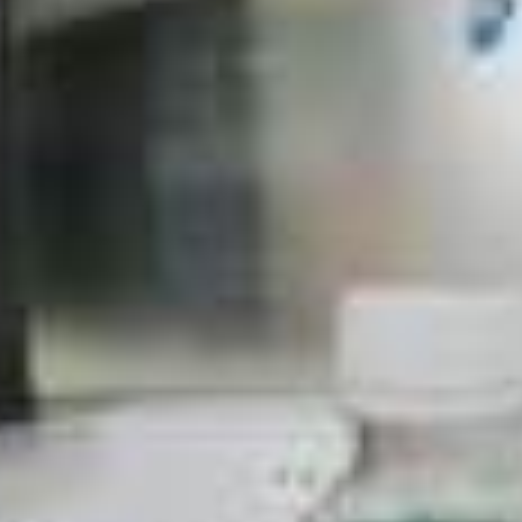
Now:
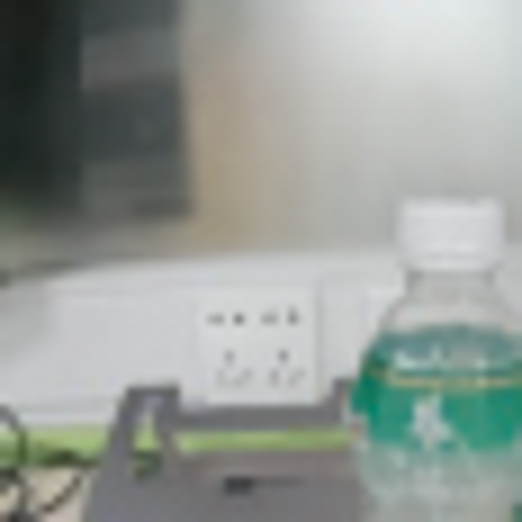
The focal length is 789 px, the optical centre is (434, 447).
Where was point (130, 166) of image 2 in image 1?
[202, 281]
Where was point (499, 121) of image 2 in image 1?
out of view
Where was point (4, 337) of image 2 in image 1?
[50, 472]
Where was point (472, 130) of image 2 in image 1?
out of view
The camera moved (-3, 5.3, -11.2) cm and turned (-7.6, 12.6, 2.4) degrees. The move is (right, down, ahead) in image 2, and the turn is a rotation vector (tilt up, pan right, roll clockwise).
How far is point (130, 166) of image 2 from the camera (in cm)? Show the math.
In image 1: (202, 281)
Lens distortion: too large to triangulate
Depth by eye ≈ 50.6 cm
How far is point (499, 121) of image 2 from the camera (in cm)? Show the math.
In image 1: out of view, so can't triangulate
Depth by eye ≈ 50.0 cm
